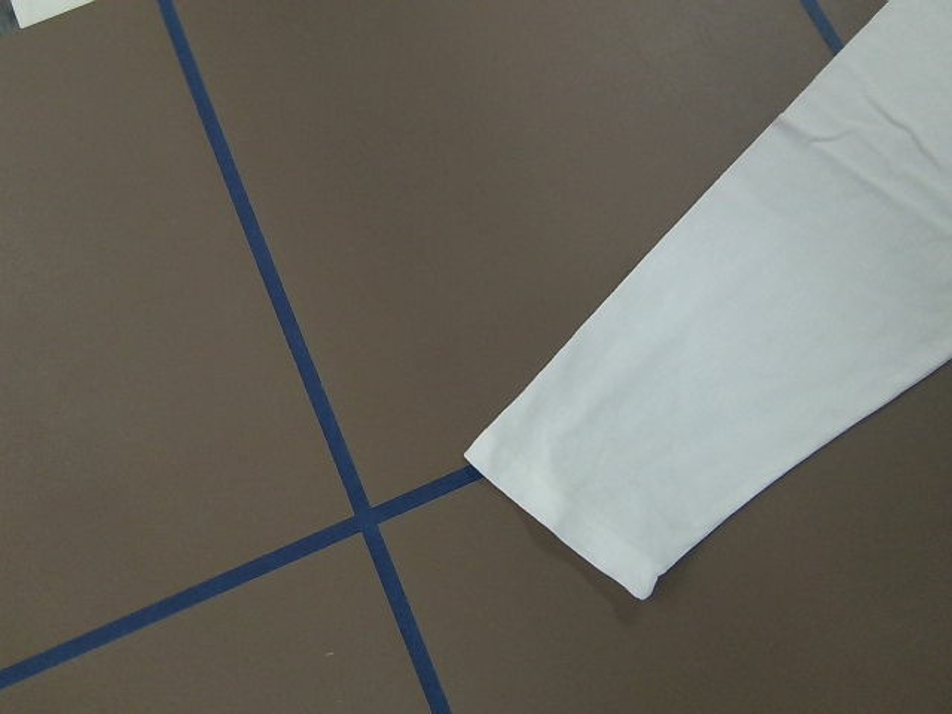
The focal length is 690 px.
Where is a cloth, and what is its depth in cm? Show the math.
Pixel: (792, 304)
Edges: (689, 211), (887, 401)
Size in the image = √((887 − 689)² + (401 − 211)²) = 274 px
Real size ≈ 16.2 cm
Distance = focal length × real size / size in the image = 690 × 16.2 / 274 = 40.8 cm
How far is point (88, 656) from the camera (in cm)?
38.5
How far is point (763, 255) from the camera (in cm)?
42.7
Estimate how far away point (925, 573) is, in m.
0.39
